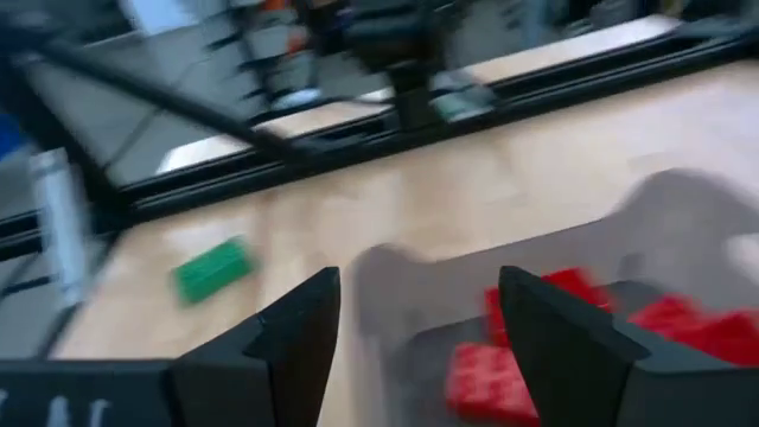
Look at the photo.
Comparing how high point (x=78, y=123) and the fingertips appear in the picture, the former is higher.
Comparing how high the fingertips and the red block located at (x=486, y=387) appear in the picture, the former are higher.
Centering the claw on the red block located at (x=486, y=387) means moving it 42 mm to the right and 92 mm down.
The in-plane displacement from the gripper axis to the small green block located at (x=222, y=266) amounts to 144 mm to the left and 96 mm down.
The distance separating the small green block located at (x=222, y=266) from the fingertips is 256 mm.
